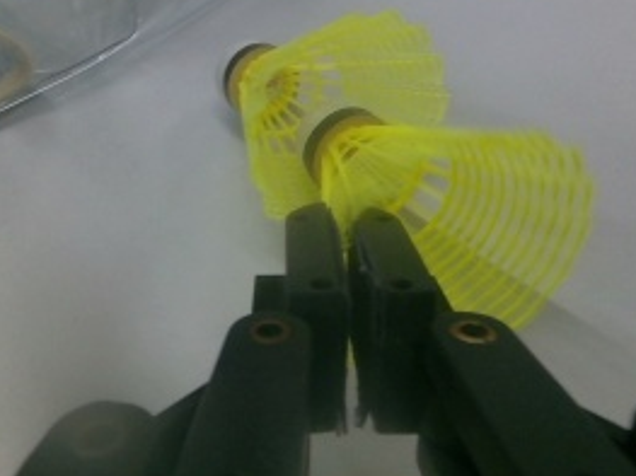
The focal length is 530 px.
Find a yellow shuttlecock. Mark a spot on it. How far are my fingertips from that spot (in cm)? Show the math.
Where the fingertips would meet: at (333, 245), depth ≈ 11.2 cm
Yellow shuttlecock: at (487, 192), depth ≈ 13.8 cm
Ahead = object depth − fingertip depth = 13.8 − 11.2 = 2.6 cm
Right of the fingertips ≈ 4.3 cm
Down from the fingertips ≈ -1.2 cm
Straight-line distance = √(ahead² + right² + down²) = √(2.6² + 4.3² + (-1.2)²) = 5.2 cm
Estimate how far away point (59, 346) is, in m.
0.157
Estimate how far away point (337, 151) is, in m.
0.128
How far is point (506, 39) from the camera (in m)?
0.200
